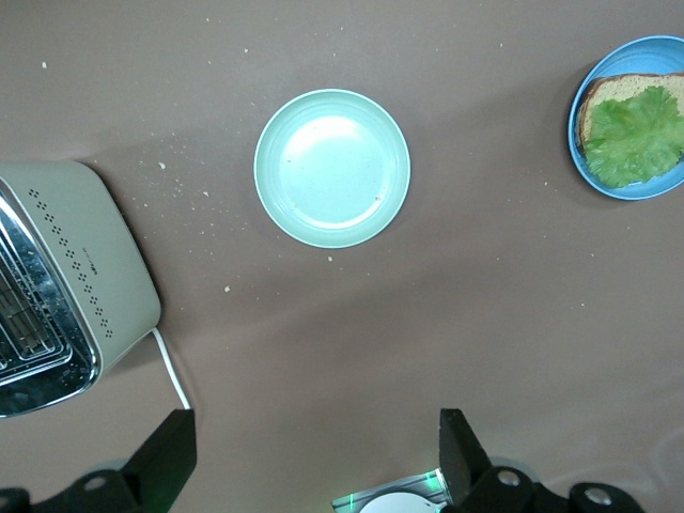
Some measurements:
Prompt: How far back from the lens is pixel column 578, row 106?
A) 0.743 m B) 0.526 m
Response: B

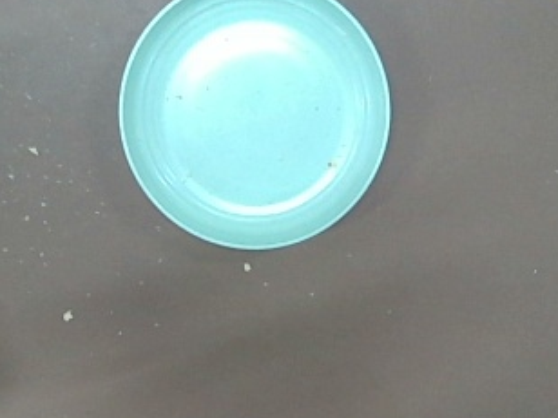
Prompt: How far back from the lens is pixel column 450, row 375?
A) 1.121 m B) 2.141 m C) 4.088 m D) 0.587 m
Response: D

